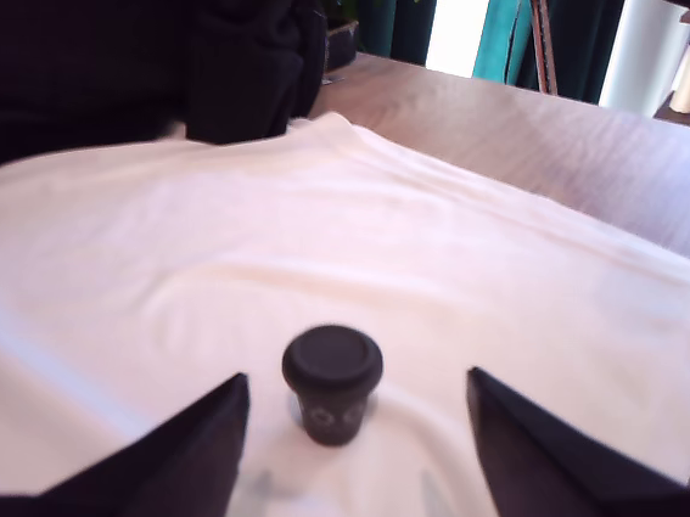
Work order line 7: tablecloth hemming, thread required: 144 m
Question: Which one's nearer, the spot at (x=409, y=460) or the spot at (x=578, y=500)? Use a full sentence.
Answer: When the spot at (x=409, y=460) and the spot at (x=578, y=500) are compared by distance to the camera, the closer is the spot at (x=578, y=500).

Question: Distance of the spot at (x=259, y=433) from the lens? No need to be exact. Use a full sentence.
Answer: The distance from the camera to the spot at (x=259, y=433) is 9 inches.

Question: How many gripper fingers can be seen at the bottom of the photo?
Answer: Two

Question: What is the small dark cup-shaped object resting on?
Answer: A pale cloth

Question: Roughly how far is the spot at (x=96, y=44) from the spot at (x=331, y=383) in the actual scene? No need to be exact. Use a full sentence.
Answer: The distance separating the spot at (x=96, y=44) and the spot at (x=331, y=383) is roughly 14 inches.

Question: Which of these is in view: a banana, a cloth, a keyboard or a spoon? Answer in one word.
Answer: Cloth

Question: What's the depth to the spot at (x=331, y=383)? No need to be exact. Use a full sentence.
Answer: As far as I can tell, the spot at (x=331, y=383) is 8 inches from the camera.

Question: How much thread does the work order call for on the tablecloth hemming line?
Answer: The work order calls for 144 m of thread.

